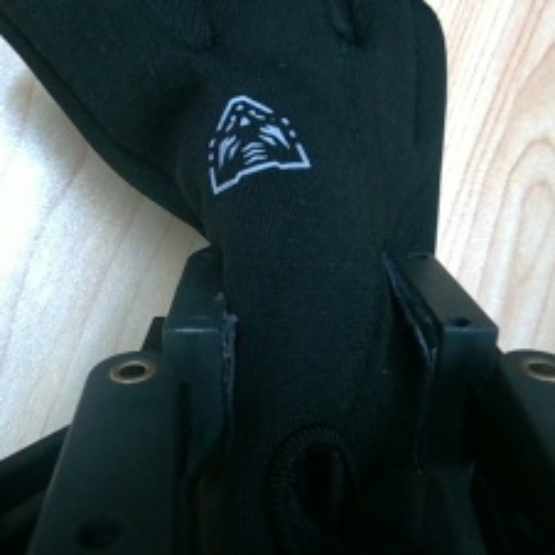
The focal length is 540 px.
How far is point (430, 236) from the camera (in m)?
0.12
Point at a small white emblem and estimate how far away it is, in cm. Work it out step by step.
Location: (259, 146)
Opposite edges: (207, 151), (290, 127)
Apparent size = sqrt((290 - 207)^2 + (151 - 127)^2) = 86 px
True size: about 1.4 cm
Depth = focal length * true size / apparent size = 540 * 1.4 / 86 = 8.8 cm
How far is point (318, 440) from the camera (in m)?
0.08
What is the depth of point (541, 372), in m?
0.08
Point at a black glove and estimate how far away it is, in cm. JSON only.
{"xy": [291, 74], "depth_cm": 9.4}
